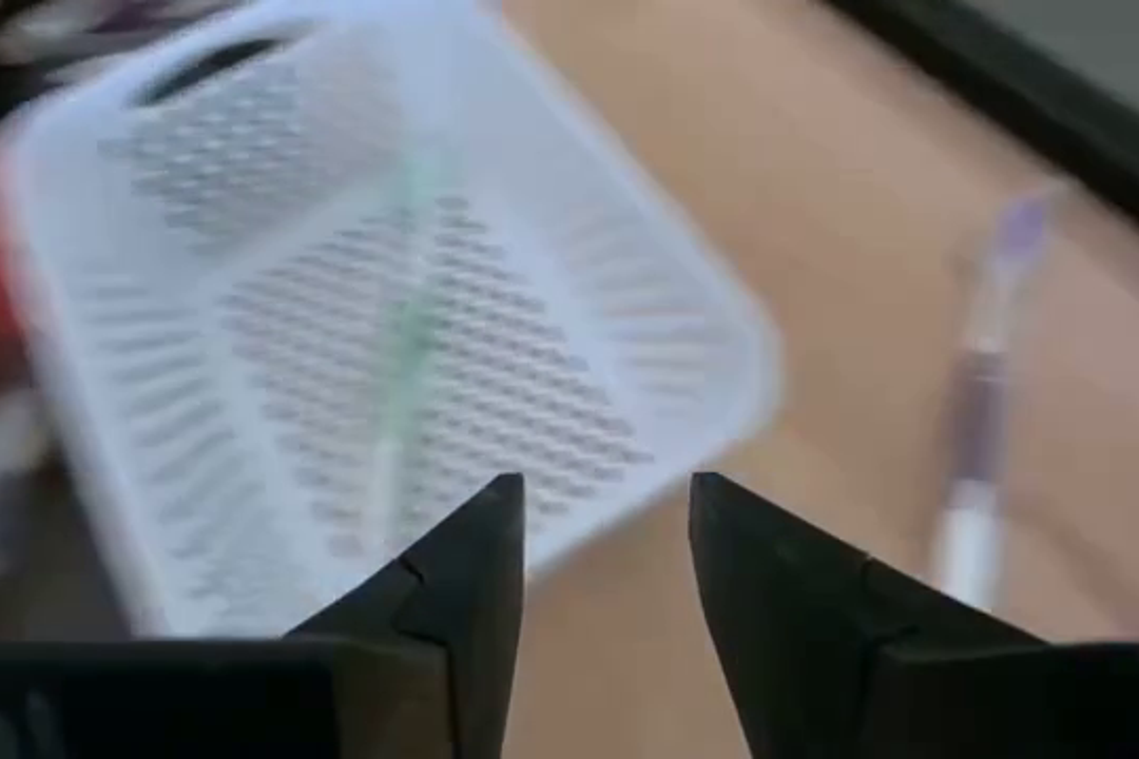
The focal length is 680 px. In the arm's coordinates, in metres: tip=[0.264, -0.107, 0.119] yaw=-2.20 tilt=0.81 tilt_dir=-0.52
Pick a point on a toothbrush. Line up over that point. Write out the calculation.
Toothbrush: at (969, 519)
Where the gripper would land: (612, 601)
Offset right in the picture ≈ 0.113 m
Offset up in the picture ≈ 0.024 m
Picture right, in the arm's axes = (cos(yaw), sin(yaw)) = (cos(-2.20), sin(-2.20)) = (-0.589, -0.808)
Picture up, in the arm's axes = (-sin(yaw), cos(yaw)) = (0.808, -0.589)
Move = offset right · picture right + offset up · picture up = 0.113 · (-0.589, -0.808) + 0.024 · (0.808, -0.589) = (-0.047, -0.105) m
Target = tip + move = (0.264, -0.107) + (-0.047, -0.105) = (0.217, -0.212) m
Distance to move = √((-0.047)² + (-0.105)²) = 0.115 m
Already lined up (within 0.02 m)? 0.115 ≥ 0.02, so no
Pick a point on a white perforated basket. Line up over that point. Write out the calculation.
White perforated basket: at (220, 232)
Where the gripper would land: (612, 601)
Offset right in the picture ≈ -0.138 m
Offset up in the picture ≈ 0.126 m
Picture right, in the arm's axes = (cos(yaw), sin(yaw)) = (cos(-2.20), sin(-2.20)) = (-0.589, -0.808)
Picture up, in the arm's axes = (-sin(yaw), cos(yaw)) = (0.808, -0.589)
Move = offset right · picture right + offset up · picture up = -0.138 · (-0.589, -0.808) + 0.126 · (0.808, -0.589) = (0.183, 0.037) m
Target = tip + move = (0.264, -0.107) + (0.183, 0.037) = (0.447, -0.070) m
Distance to move = √(0.183² + 0.037²) = 0.187 m
Already lined up (within 0.02 m)? 0.187 ≥ 0.02, so no
